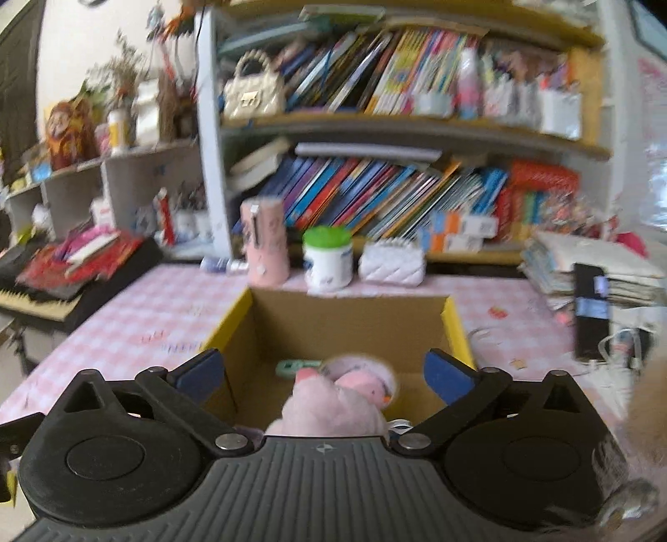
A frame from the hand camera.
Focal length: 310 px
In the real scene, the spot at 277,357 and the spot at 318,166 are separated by 0.442m, point to point.
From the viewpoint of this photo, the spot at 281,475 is 0.047m away.
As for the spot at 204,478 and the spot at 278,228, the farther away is the spot at 278,228.
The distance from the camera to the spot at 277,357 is 0.398m.
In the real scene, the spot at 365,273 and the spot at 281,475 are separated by 0.551m, point to point.
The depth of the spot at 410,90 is 0.553m.
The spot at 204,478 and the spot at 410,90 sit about 0.698m from each other.
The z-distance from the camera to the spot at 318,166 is 0.662m.
